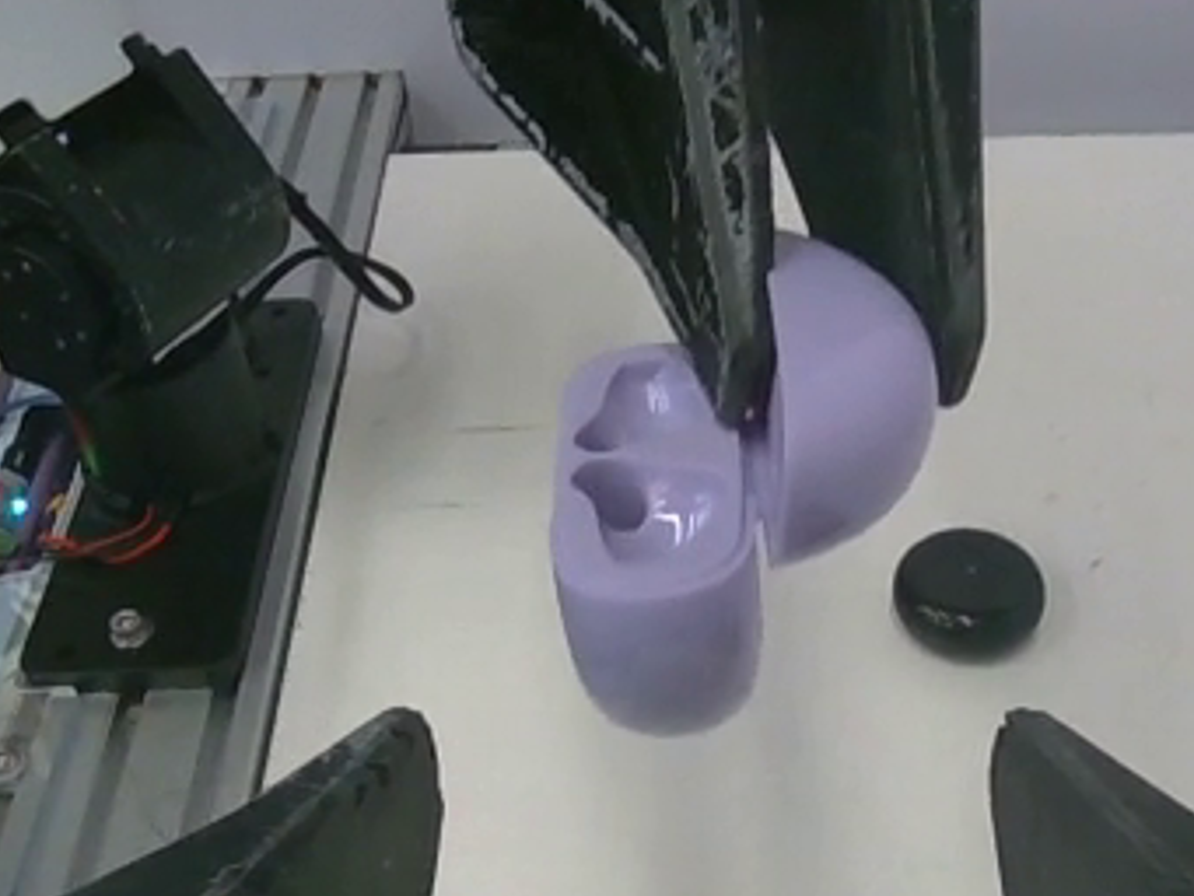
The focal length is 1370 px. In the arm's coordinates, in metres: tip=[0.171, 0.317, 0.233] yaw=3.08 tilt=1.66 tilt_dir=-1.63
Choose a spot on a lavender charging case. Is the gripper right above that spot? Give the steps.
Lavender charging case: at (667, 498)
Spot straight below the gripper: (717, 741)
Error right in the picture ≈ -0.006 m
Error up in the picture ≈ 0.013 m
Picture right, in the arm's axes = (cos(yaw), sin(yaw)) = (cos(3.08), sin(3.08)) = (-0.998, 0.062)
Picture up, in the arm's axes = (-sin(yaw), cos(yaw)) = (-0.062, -0.998)
Move = error right × picture right + error up × picture up = -0.006 × (-0.998, 0.062) + 0.013 × (-0.062, -0.998) = (0.005, -0.013) m
Goal = tip + move = (0.171, 0.317) + (0.005, -0.013) = (0.176, 0.304) m
Length of the move = √(0.005² + (-0.013)²) = 0.014 m
Lined up (within 0.02 m)? 0.014 < 0.02, so yes
